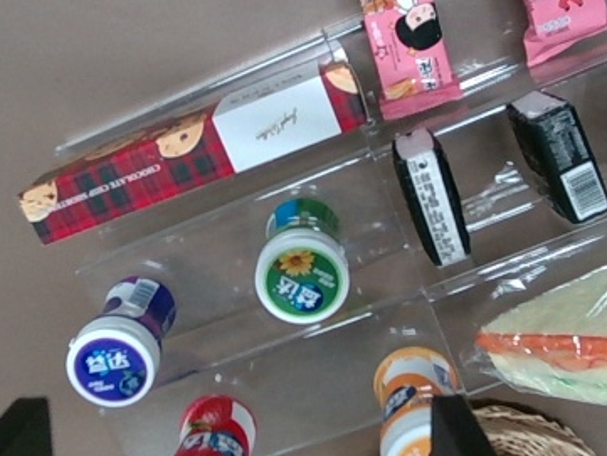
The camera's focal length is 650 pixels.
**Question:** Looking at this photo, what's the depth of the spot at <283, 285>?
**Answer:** ~37.9cm

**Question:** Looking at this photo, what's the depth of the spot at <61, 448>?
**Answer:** ~62.7cm

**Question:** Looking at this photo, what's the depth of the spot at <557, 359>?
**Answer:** ~36.7cm

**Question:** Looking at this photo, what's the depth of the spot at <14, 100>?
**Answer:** ~51.9cm

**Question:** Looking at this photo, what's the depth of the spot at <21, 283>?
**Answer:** ~57.2cm

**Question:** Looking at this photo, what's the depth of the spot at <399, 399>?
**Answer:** ~37.5cm

